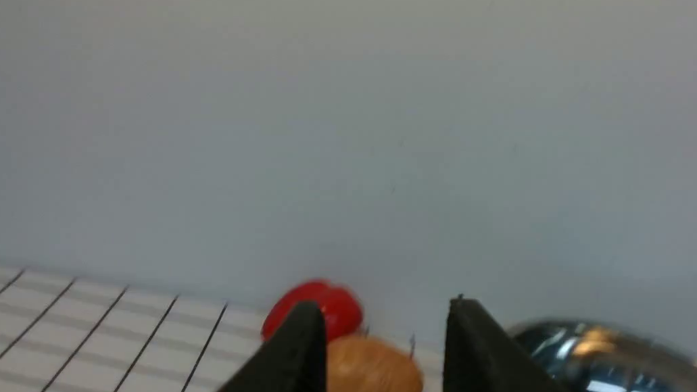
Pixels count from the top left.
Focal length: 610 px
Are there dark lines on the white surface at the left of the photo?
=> Yes, dark lines run across the white surface.
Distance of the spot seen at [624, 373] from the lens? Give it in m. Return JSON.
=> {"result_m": 0.547}
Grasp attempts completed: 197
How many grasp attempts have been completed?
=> 197 grasp attempts have been completed.
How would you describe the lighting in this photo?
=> Dim and low-contrast.
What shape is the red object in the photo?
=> The red object is rounded.
